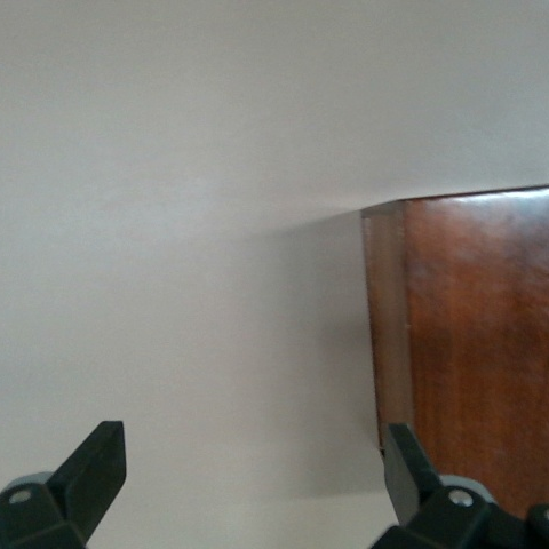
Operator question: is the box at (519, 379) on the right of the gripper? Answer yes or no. yes
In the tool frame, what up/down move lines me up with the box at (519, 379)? down by 2.0 inches
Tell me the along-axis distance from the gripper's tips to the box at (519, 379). roughly 9.4 inches
